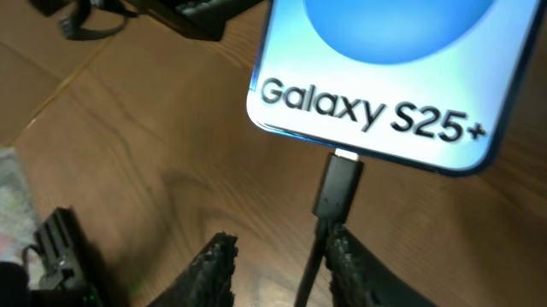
(1) Measure the gap from the fingertips to the phone. (Unit: centimeters) Number only.
Solution: 7
